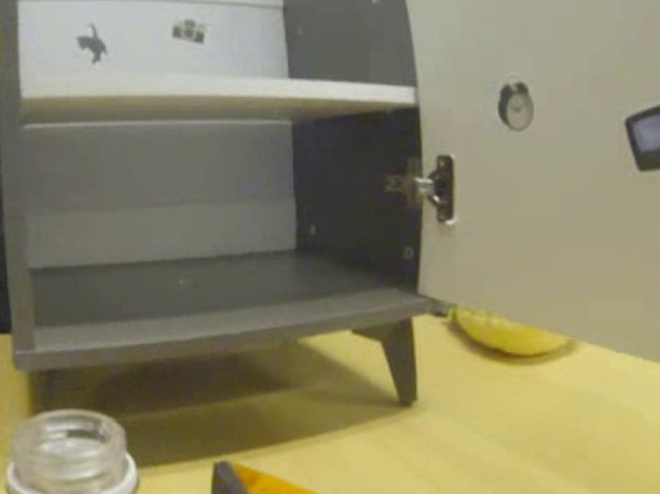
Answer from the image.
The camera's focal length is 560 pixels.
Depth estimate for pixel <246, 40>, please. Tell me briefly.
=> The z-distance from the camera to pixel <246, 40> is 27.6 inches.
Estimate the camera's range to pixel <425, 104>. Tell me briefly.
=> Looking through the camera, pixel <425, 104> is about 19.4 inches away.
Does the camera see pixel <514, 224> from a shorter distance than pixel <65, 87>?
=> nope
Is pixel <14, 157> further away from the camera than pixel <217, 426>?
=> nope
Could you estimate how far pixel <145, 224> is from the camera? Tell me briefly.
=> Looking through the camera, pixel <145, 224> is about 25.2 inches away.
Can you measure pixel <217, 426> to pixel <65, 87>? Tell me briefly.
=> The segment joining pixel <217, 426> and pixel <65, 87> has a length of 15.6 inches.
